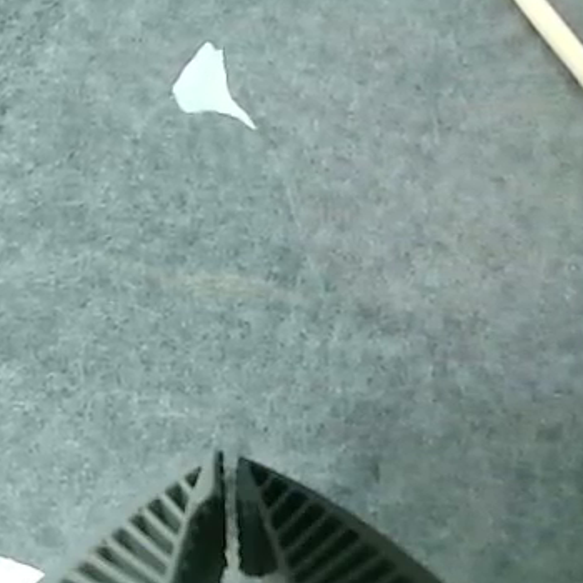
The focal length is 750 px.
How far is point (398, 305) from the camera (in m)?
0.18
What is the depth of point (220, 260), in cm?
19.0
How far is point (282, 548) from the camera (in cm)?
10.7
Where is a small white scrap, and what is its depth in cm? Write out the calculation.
Position in the image: (202, 87)
Edge pixels: (180, 107), (226, 87)
Size in pixels = √((226 - 180)² + (107 - 87)²) = 50 px
Real size ≈ 1.3 cm
Distance = focal length · real size / size in pixels = 750 · 1.3 / 50 = 19.5 cm
